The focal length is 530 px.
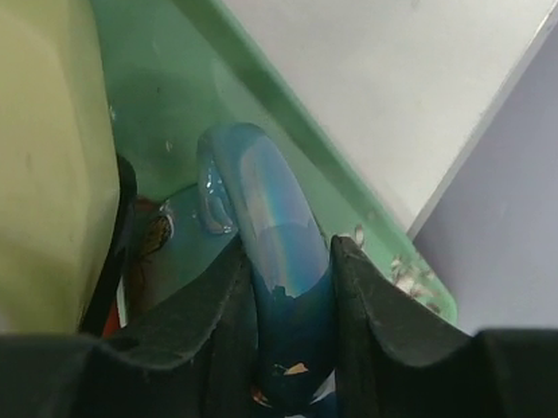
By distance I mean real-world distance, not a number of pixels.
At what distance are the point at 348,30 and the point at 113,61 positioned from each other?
0.267 feet

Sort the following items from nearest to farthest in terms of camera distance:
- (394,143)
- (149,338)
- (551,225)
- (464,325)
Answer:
1. (149,338)
2. (394,143)
3. (551,225)
4. (464,325)

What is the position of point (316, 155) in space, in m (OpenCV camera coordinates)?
(0.015, -0.022, 0.213)

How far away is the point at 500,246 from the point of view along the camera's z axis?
0.29 m

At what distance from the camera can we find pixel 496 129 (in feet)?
0.96

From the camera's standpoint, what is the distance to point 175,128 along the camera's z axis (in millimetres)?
184

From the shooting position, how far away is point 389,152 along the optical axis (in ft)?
0.76

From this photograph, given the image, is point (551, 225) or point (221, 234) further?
point (551, 225)

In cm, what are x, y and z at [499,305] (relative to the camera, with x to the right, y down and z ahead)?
(12.2, 5.3, 28.9)

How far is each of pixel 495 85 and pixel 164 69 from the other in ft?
0.48

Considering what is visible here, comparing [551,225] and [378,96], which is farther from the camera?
[551,225]

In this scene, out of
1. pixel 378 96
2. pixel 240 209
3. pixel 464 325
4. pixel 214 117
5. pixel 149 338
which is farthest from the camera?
pixel 464 325

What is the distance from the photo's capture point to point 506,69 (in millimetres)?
224

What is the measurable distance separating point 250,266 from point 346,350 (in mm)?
31

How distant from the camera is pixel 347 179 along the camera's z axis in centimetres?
22.4

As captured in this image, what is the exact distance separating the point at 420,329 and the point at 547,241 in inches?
8.65

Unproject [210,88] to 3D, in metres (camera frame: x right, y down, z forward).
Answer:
(-0.023, -0.041, 0.179)

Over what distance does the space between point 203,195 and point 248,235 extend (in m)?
0.04

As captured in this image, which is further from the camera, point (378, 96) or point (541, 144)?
point (541, 144)

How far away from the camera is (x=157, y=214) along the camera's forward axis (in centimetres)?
18.1

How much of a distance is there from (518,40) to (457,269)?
14.5 cm

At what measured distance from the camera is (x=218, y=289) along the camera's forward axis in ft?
0.33

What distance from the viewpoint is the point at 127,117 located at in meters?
0.17
